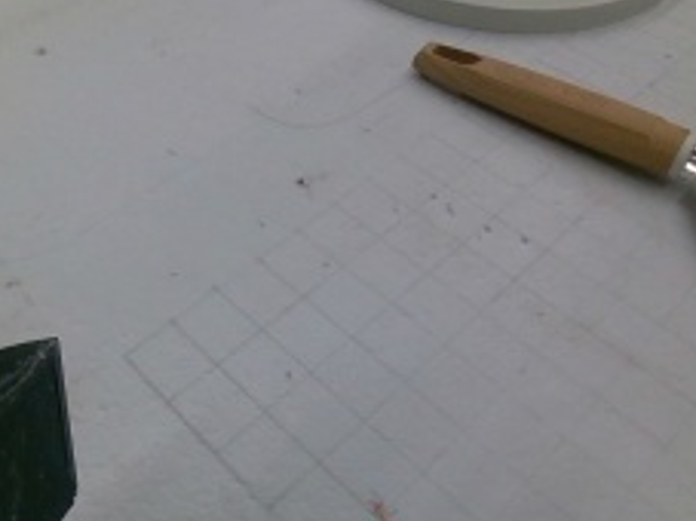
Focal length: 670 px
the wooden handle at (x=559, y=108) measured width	2.0 centimeters
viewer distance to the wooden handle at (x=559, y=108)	26.8 centimeters
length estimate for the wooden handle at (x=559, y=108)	11.5 centimeters
